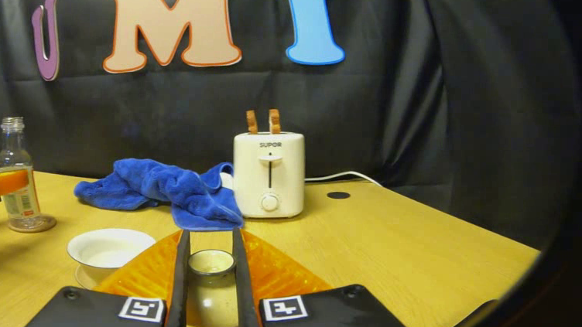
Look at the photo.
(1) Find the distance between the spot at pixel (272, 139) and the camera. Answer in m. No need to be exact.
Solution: 0.43 meters
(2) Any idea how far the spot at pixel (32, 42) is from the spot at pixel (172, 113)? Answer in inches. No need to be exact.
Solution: 25 inches
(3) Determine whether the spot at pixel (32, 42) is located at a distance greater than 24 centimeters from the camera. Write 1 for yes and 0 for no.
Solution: 1
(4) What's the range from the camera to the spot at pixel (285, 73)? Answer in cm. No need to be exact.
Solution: 64 centimeters
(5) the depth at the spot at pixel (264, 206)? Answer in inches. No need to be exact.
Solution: 17 inches
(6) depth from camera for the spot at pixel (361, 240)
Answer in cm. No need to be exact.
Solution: 37 centimeters
